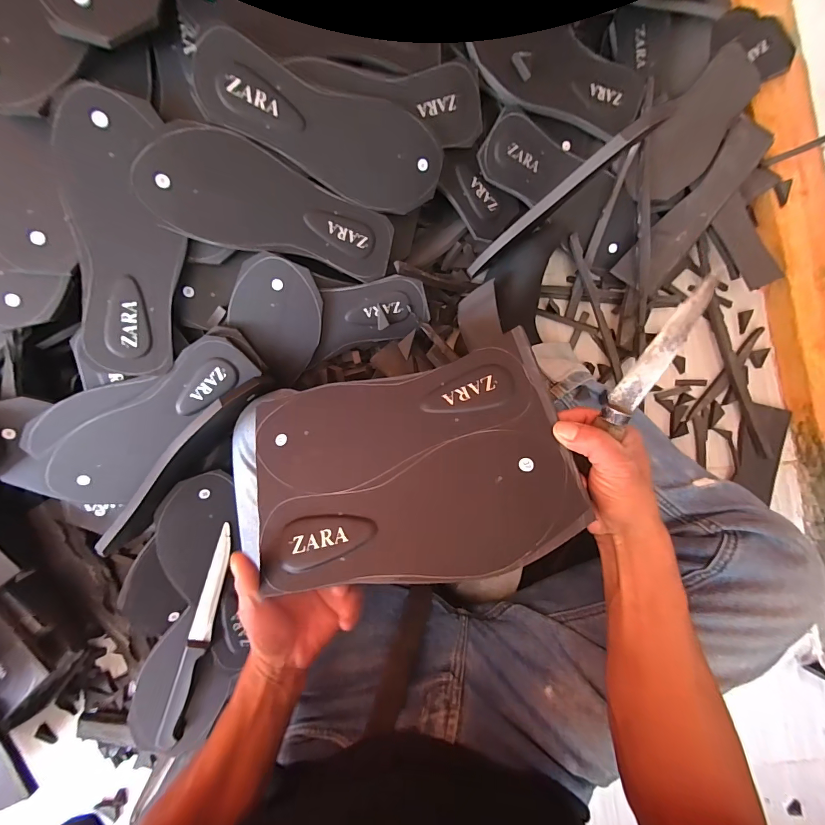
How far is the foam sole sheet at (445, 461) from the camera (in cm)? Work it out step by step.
Edges: (259, 559), (577, 469)
Physical span across the view ≈ 27.3 cm
Apparent span = sqrt((577 - 259)^2 + (559 - 469)^2) = 330 px
Focal length ≈ 360 px
Depth = focal length * physical span / apparent span = 360 * 27.3 / 330 = 29.8 cm
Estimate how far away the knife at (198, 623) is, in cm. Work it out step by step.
Edges: (231, 529), (162, 751)
Physical span across the view ≈ 27.9 cm
Apparent span = sqrt((231 - 162)^2 + (751 - 529)^2) = 232 px
Depth = focal length * physical span / apparent span = 360 * 27.9 / 232 = 43.3 cm
